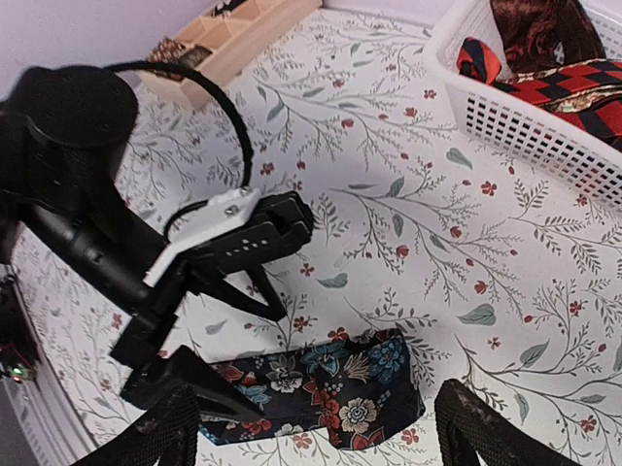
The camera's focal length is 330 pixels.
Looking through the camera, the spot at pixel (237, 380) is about 0.26 m away.
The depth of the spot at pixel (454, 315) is 0.25 m.
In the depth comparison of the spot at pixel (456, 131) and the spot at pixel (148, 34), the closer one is the spot at pixel (456, 131).
